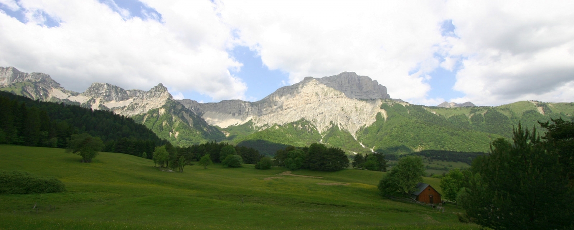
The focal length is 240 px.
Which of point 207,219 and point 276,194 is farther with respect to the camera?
point 276,194

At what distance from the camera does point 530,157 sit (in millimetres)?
14023

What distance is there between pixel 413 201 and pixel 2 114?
395ft

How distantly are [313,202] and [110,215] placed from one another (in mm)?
28862

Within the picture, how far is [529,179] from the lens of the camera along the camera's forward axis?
1337 centimetres

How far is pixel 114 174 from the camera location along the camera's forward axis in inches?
2250

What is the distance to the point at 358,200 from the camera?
49.2 meters

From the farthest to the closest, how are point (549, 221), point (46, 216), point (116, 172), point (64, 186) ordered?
1. point (116, 172)
2. point (64, 186)
3. point (46, 216)
4. point (549, 221)

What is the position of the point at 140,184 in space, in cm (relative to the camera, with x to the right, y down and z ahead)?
(-3185, 1501, 5228)

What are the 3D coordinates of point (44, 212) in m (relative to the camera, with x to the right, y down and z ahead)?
(-27.75, 11.18, 27.52)

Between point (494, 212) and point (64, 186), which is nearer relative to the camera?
point (494, 212)

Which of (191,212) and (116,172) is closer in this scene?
(191,212)

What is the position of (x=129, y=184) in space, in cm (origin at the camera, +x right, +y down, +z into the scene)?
(-3250, 1435, 4962)

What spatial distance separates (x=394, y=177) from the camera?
5559cm

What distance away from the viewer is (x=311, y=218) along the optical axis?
3075cm

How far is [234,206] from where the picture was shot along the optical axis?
116 feet

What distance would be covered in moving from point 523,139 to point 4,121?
118 metres

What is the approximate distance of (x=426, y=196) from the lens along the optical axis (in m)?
51.7

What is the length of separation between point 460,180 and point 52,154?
11074cm

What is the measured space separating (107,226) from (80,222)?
11.5 feet

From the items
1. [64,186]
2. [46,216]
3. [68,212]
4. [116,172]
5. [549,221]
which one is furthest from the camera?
[116,172]

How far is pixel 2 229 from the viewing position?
54.7 ft

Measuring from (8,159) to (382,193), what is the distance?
3351 inches
